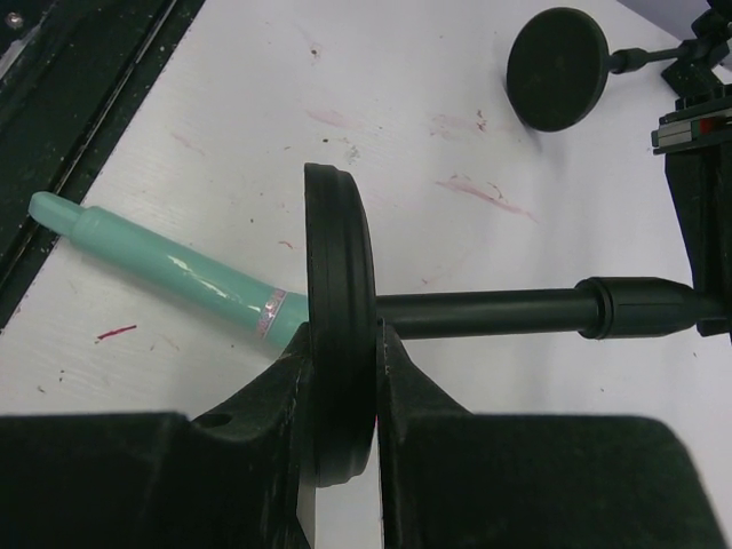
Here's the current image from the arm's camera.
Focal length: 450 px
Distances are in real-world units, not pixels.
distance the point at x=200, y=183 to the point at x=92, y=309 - 12.0 centimeters
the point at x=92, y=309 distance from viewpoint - 30.0 centimeters
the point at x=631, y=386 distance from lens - 43.0 centimeters
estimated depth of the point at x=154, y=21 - 37.7 centimeters
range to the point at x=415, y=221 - 40.1 centimeters
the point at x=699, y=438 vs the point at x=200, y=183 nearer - The point at x=200, y=183
